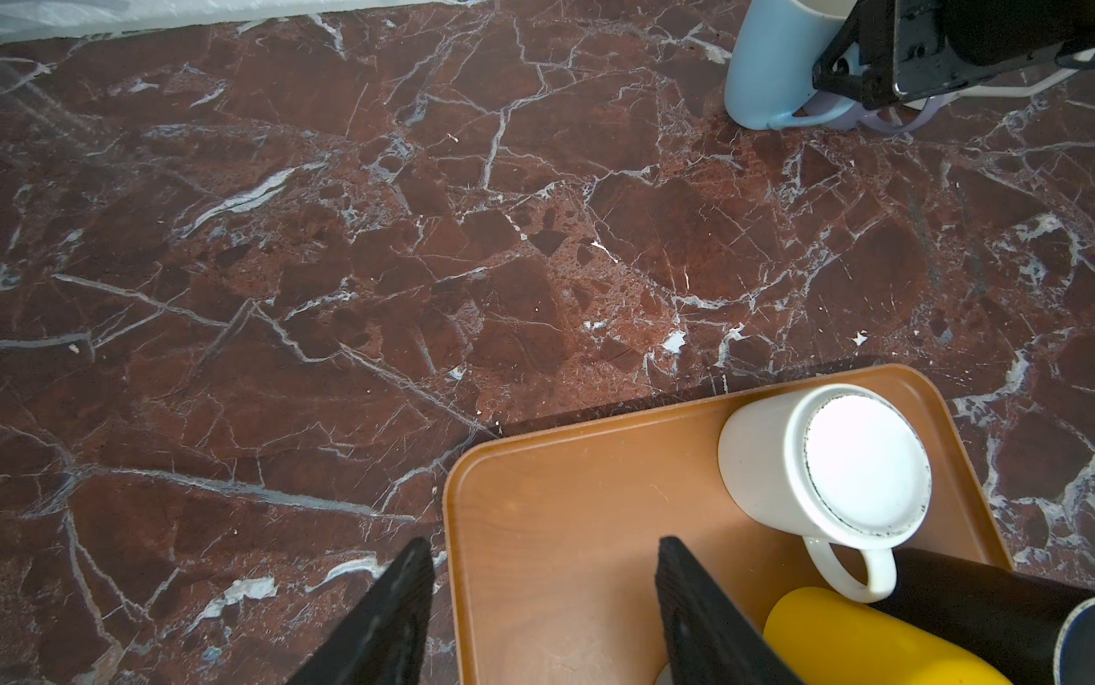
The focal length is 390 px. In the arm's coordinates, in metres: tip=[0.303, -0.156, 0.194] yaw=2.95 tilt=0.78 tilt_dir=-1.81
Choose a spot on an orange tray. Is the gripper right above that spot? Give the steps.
Orange tray: pixel (534, 521)
Going straight down, the gripper lands at: (528, 506)
Error right in the image ≈ 0.004 m
Error up in the image ≈ -0.009 m
Image right, in the arm's axes = (cos(yaw), sin(yaw)) = (cos(2.95), sin(2.95)) = (-0.982, 0.190)
Image up, in the arm's axes = (-sin(yaw), cos(yaw)) = (-0.190, -0.982)
Move = error right * image right + error up * image up = 0.004 * (-0.982, 0.190) + (-0.009) * (-0.190, -0.982) = (-0.002, 0.010) m
New position = tip + move = (0.303, -0.156) + (-0.002, 0.010) = (0.301, -0.146) m
Distance to move = sqrt((-0.002)^2 + 0.010^2) = 0.010 m
Lined up (within 0.02 m)? 0.010 < 0.02, so yes
